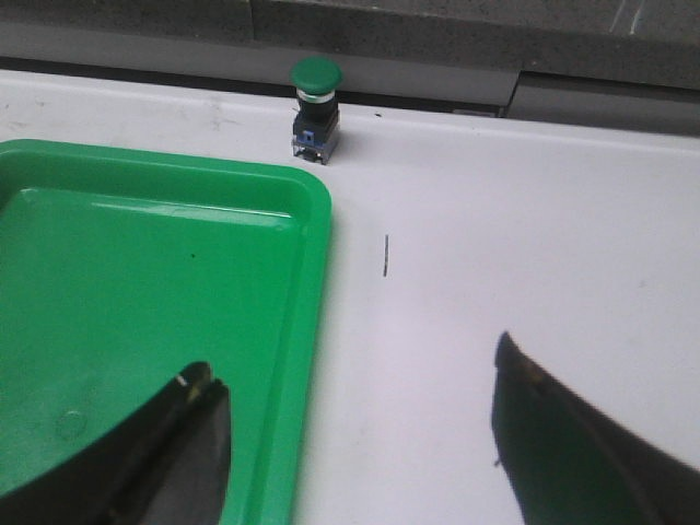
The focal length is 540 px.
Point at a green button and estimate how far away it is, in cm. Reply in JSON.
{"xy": [317, 76], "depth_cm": 39.6}
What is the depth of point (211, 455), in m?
0.10
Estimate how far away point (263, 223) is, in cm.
40.2
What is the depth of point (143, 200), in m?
0.41
